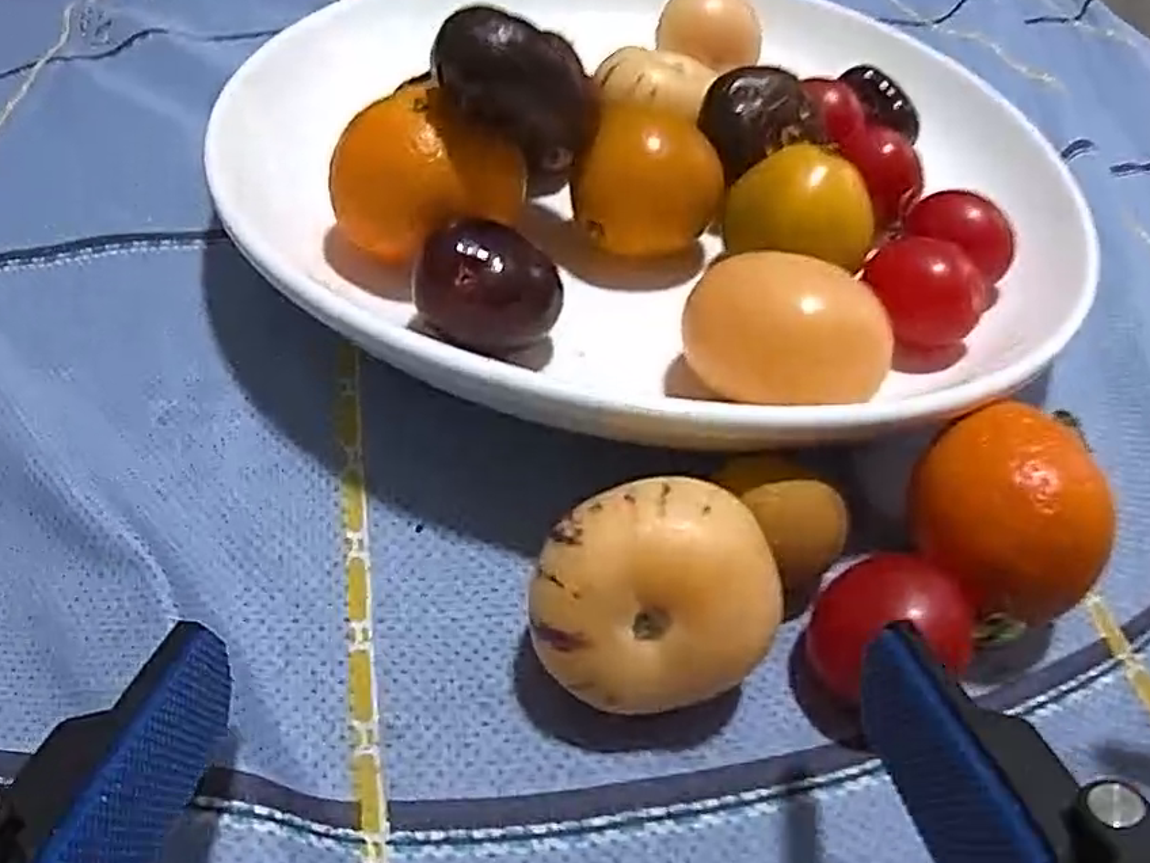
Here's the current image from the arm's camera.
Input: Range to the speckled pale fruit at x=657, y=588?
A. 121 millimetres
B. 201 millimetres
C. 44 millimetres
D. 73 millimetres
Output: A.
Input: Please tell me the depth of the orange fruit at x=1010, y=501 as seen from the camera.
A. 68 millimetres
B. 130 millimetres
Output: B.
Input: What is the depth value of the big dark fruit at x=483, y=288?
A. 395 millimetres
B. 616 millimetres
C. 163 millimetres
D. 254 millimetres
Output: C.
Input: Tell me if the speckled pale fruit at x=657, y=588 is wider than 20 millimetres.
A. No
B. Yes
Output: B.
